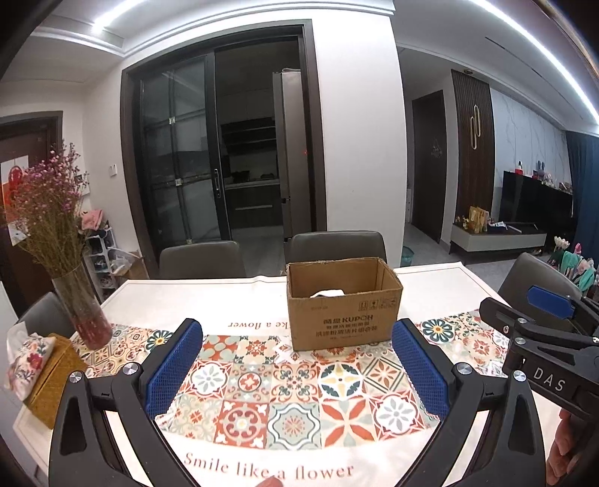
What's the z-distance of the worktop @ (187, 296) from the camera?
27.9 inches
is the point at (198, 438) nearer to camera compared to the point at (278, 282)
Yes
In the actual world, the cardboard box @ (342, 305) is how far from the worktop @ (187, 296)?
21.2 inches
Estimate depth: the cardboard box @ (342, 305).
16.6 inches
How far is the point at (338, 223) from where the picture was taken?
61.6 inches
